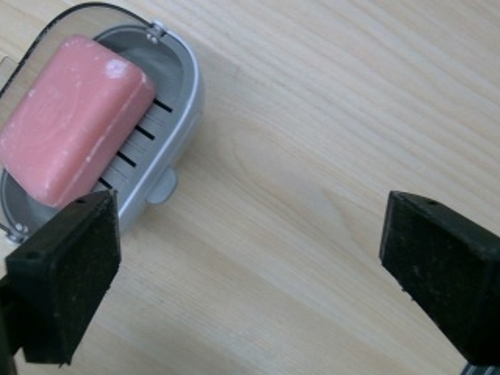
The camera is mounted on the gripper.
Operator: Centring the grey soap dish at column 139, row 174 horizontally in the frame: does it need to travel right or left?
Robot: right
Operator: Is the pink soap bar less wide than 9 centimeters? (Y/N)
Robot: Y
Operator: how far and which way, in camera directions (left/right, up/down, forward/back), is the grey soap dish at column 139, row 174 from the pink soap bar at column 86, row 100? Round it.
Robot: 3 centimeters right, 3 centimeters down, 0 centimeters back
